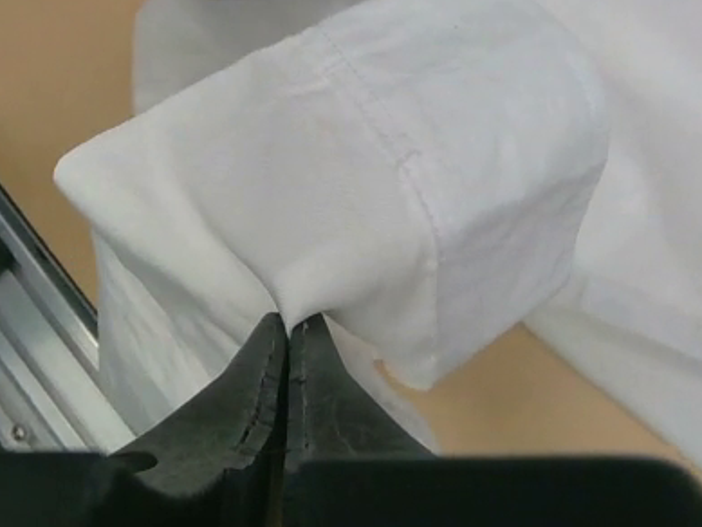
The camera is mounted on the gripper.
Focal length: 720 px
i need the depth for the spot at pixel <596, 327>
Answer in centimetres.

About 37 centimetres from the camera.

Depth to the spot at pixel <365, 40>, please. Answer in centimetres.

18 centimetres.

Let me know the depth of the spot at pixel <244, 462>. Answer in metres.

Estimated at 0.07 metres.

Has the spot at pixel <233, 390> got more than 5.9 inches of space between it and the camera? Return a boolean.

false

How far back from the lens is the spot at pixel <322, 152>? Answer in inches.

The depth is 6 inches.

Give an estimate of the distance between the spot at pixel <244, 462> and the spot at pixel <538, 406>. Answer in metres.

Just about 0.33 metres.

